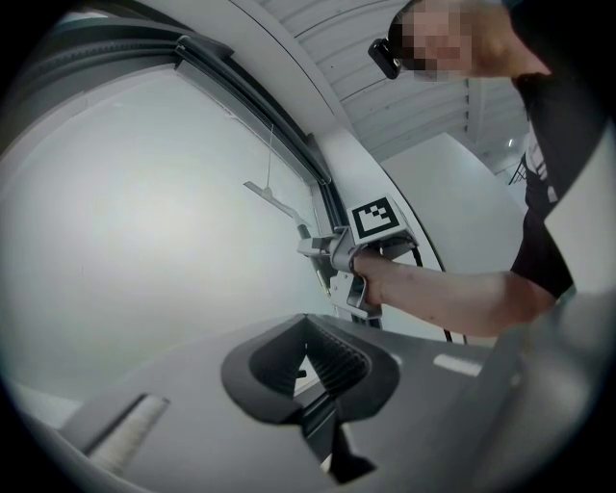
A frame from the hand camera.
Under 300 millimetres from the camera, the spot at (x=210, y=299)?
1: No
2: Yes
Answer: 2: Yes
Camera distance of the spot at (x=438, y=298)?
1: 273 millimetres
2: 128 millimetres
3: 60 millimetres
Answer: 2: 128 millimetres
What's the range from the camera to the spot at (x=288, y=275)?
1: 316 millimetres
2: 43 millimetres
3: 84 millimetres
4: 163 millimetres
Answer: 1: 316 millimetres
